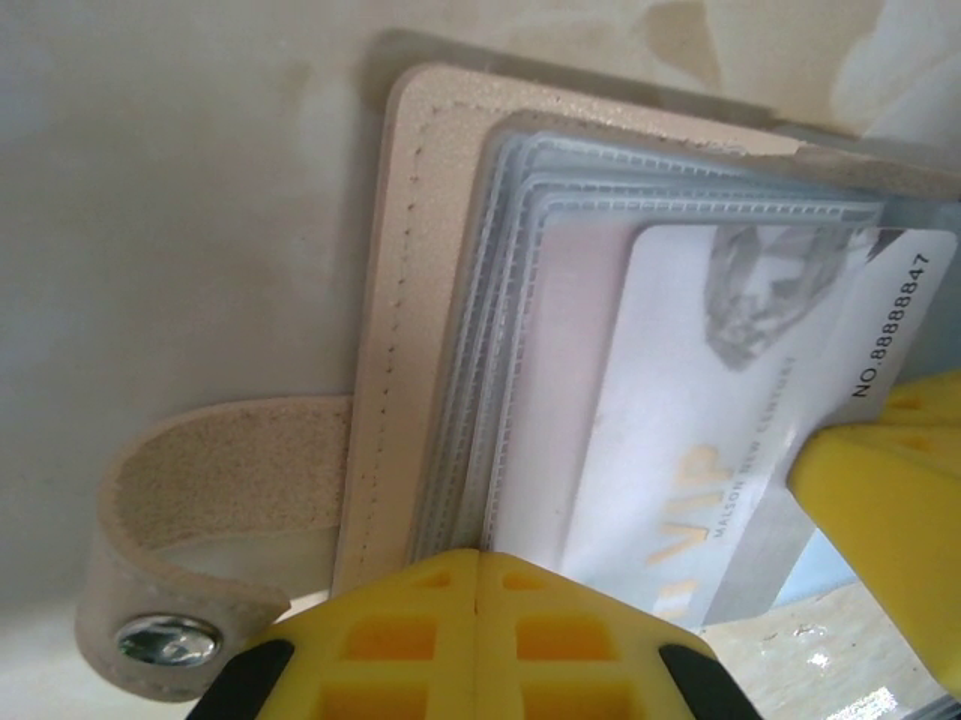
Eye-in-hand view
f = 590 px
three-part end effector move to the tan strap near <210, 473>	left by 0.034 m / up by 0.026 m / back by 0.008 m
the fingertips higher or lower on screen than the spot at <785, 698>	higher
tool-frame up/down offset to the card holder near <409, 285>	up by 0.049 m
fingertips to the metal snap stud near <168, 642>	0.046 m
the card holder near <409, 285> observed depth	0.071 m
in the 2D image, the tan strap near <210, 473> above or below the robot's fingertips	above
